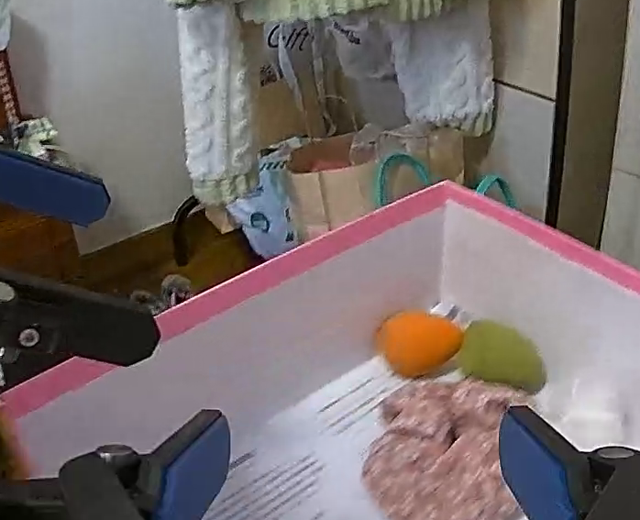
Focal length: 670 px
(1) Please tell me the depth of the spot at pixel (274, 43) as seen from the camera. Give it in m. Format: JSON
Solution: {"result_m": 1.486}
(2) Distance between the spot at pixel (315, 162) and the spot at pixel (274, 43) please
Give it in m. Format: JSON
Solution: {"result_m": 0.372}
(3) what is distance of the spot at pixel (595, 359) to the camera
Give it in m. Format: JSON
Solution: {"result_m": 0.359}
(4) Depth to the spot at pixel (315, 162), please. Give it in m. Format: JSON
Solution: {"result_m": 1.291}
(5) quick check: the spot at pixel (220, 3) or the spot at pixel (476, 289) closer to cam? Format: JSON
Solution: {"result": "spot at pixel (476, 289)"}
